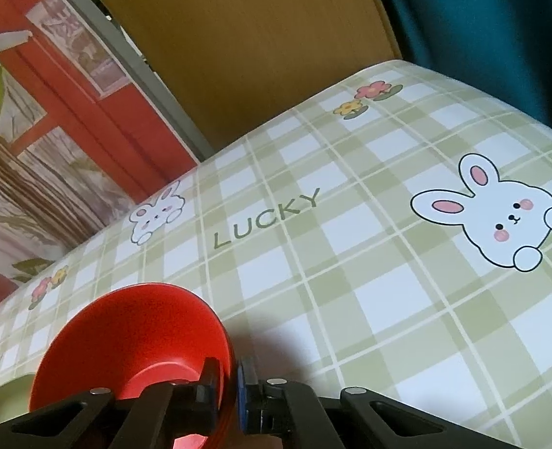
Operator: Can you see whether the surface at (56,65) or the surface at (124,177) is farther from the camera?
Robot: the surface at (124,177)
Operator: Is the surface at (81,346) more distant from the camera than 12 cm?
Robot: yes
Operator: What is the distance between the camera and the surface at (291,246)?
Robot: 25.5 cm
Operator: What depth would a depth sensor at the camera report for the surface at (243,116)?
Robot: 48.9 cm
